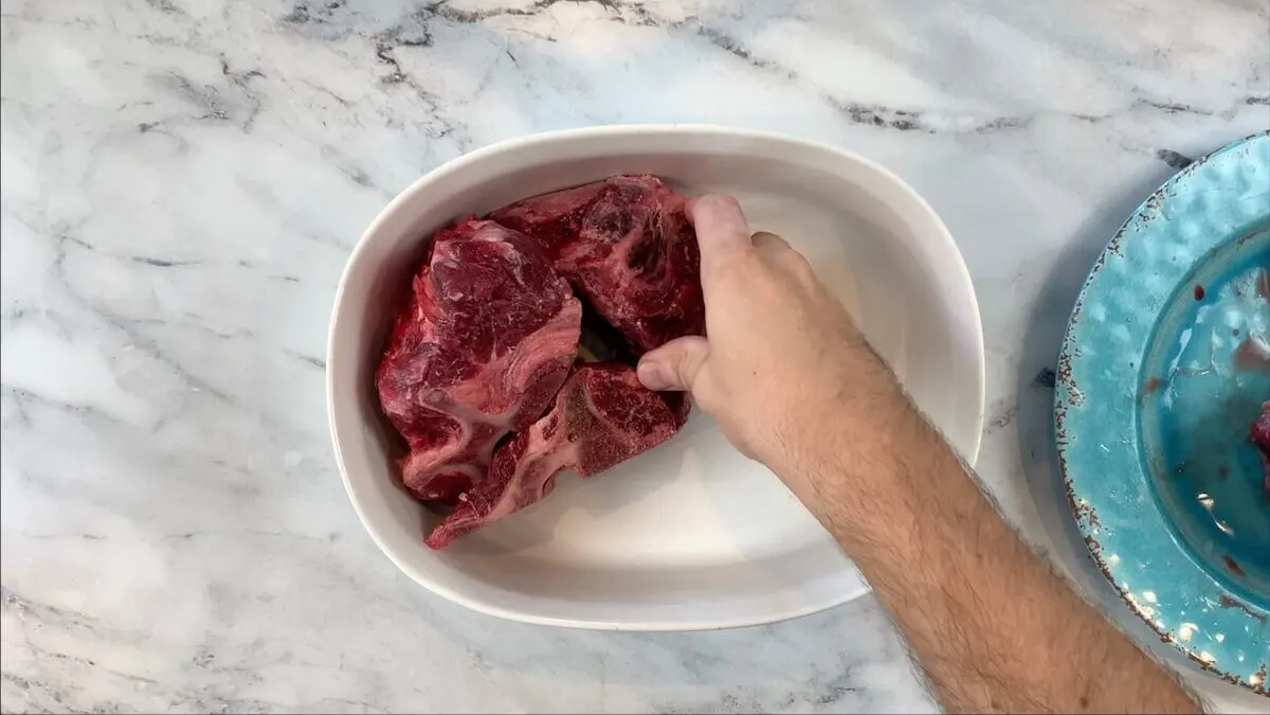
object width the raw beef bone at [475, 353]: 8.8 centimeters
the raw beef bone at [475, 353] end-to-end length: 14.0 centimeters
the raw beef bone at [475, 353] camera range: 58.0 centimeters
